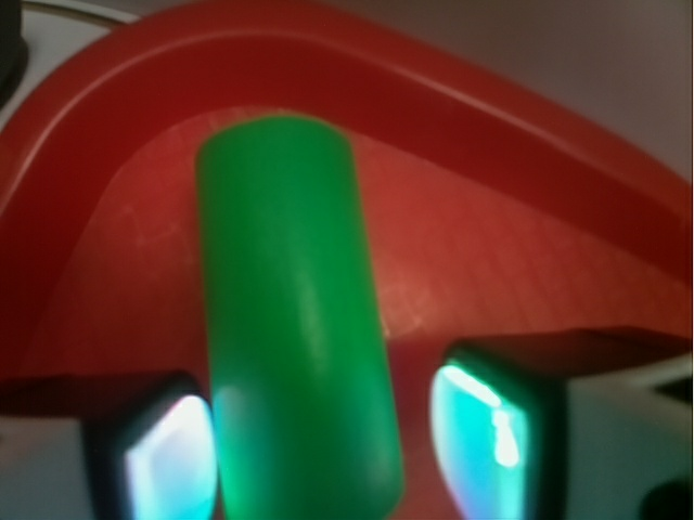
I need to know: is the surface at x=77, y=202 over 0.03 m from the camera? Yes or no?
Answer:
Yes.
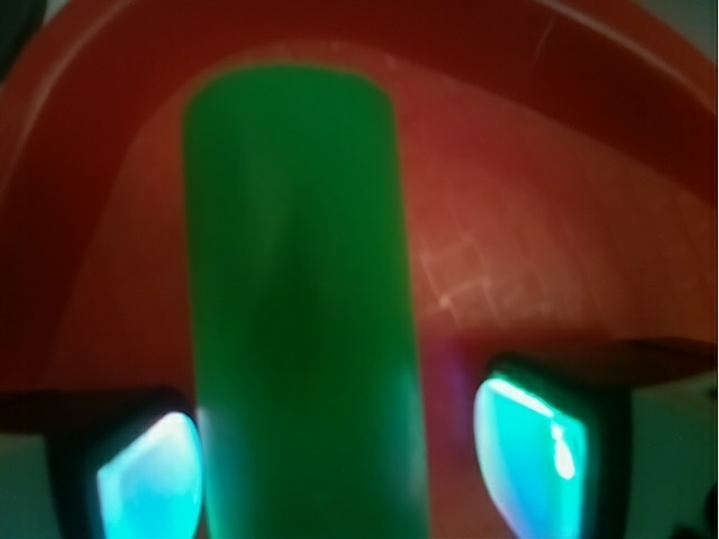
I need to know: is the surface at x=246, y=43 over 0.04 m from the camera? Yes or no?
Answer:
Yes.
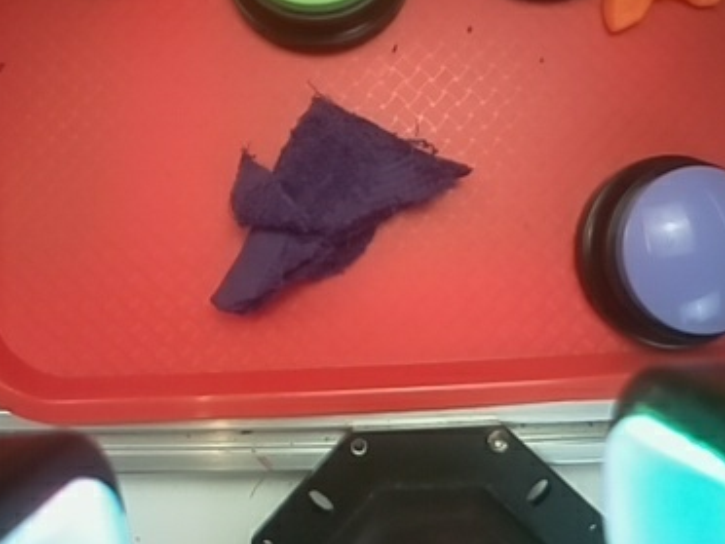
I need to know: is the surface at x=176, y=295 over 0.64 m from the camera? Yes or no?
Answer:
No.
